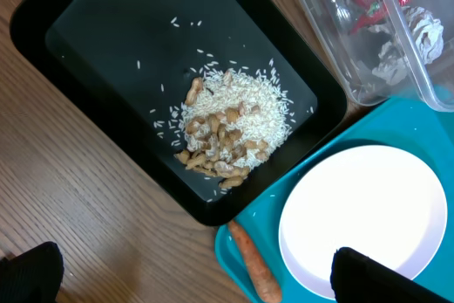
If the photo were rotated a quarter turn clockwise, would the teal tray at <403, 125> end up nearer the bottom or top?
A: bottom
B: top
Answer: A
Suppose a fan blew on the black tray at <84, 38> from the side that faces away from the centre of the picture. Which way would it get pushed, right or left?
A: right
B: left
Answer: A
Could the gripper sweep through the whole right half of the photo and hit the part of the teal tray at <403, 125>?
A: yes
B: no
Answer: A
